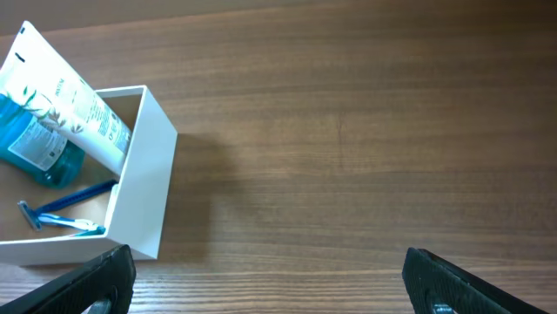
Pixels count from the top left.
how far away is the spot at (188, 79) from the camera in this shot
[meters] 0.487 meters
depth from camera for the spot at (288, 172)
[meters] 0.380 meters
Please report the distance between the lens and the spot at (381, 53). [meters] 0.476 meters
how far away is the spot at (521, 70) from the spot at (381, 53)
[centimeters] 21.0 centimeters
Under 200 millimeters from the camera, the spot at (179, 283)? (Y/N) N
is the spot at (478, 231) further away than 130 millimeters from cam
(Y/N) Y
